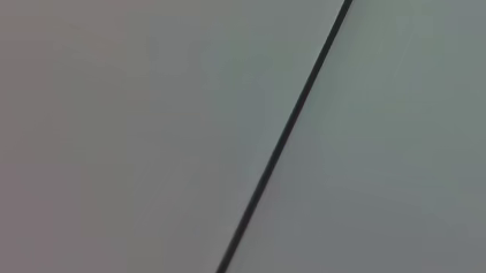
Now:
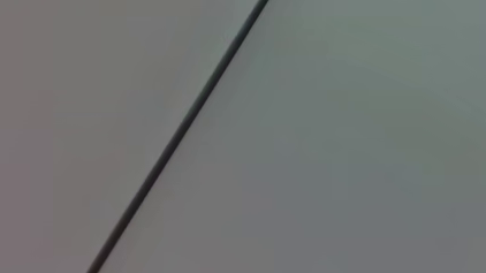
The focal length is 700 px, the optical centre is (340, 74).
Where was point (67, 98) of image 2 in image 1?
[111, 263]
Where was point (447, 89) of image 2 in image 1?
[464, 210]
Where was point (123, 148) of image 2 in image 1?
out of view
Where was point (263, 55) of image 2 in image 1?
[287, 195]
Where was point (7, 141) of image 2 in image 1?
out of view
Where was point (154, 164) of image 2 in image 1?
out of view
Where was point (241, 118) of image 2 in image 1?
[273, 259]
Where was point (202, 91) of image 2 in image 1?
[233, 237]
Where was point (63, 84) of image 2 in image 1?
[107, 250]
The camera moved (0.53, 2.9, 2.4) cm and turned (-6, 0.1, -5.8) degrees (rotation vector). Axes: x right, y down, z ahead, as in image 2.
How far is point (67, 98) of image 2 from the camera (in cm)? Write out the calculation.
Same point in image 1: (111, 263)
Lens distortion: small
With the camera's turn undone = (111, 263) rotated by (6, -0.1, 5.8) degrees = (100, 163)
Parallax in y = 163 − 98 = 65 px
Pixels from centre = 163 − 74 = 89 px
Depth = (focal length × move down − pixels from centre × move ahead) / parallax = (700 × 2.9 − 89 × 2.4) / 65 = (2030 − 213.6) / 65 = 1816.4 / 65 = 27.9 cm
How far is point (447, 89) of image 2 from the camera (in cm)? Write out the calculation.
Same point in image 1: (464, 210)
Lens distortion: small
With the camera's turn undone = (464, 210) rotated by (6, -0.1, 5.8) degrees = (450, 147)
Parallax in y = 147 − 89 = 58 px
Pixels from centre = 147 − 74 = 73 px
Depth = (focal length × move down − pixels from centre × move ahead) / parallax = (700 × 2.9 − 73 × 2.4) / 58 = (2030 − 175.2) / 58 = 1854.8 / 58 = 32.0 cm
